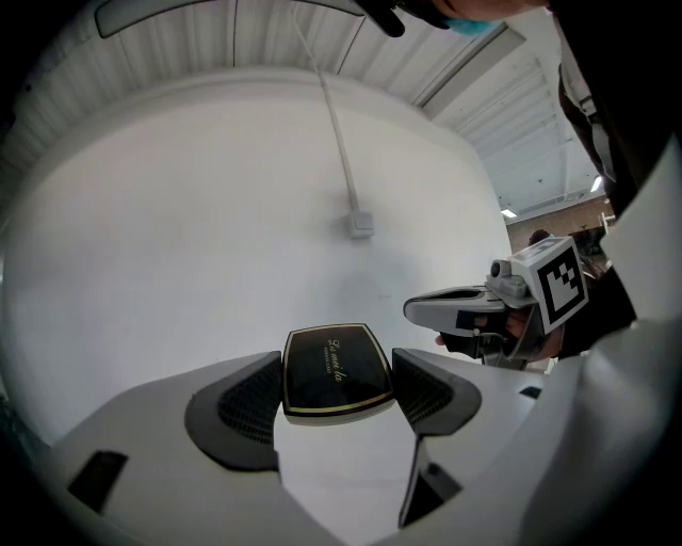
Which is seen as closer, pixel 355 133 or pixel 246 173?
pixel 246 173

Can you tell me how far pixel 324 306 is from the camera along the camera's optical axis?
0.481 m

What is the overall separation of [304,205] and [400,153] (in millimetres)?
590

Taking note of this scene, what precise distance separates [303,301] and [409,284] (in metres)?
0.397

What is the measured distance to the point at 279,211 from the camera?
46.4 cm

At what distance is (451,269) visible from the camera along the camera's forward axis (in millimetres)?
669

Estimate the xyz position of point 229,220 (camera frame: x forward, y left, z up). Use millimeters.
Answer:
(414, 328, 157)

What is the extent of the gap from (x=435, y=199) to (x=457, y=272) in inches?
14.83

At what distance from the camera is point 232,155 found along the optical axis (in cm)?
42.1

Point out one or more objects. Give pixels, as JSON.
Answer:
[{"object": "black box", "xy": [333, 370]}]

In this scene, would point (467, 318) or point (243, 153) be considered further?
point (243, 153)

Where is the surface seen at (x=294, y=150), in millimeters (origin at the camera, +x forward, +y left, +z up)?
(495, 163, 446)

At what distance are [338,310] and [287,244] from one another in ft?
0.839

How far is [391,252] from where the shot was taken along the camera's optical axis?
573 millimetres

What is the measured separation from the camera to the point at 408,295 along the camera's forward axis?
577 millimetres

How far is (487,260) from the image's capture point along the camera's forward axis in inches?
31.24

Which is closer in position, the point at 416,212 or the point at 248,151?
the point at 248,151

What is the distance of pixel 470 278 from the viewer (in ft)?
2.329
